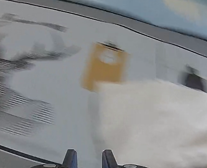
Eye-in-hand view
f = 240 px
Between the surface at (x=30, y=1) and the white garment at pixel (x=177, y=121), the distance is 0.398 m.
Of the surface at (x=102, y=26) and the surface at (x=179, y=133), the one farther from the camera is the surface at (x=102, y=26).
The estimated depth of the white garment at pixel (x=177, y=121) from the camera is 0.299 m.
The distance between the lens and the surface at (x=106, y=144) is 0.287 m.
Between the surface at (x=63, y=48) and the surface at (x=109, y=127), the greater distance from the camera belongs to the surface at (x=63, y=48).
As the crow flies, the surface at (x=102, y=26) to the surface at (x=63, y=48) is 0.116 m.
Of the two, the surface at (x=79, y=83) and the surface at (x=30, y=1), the farther is the surface at (x=30, y=1).
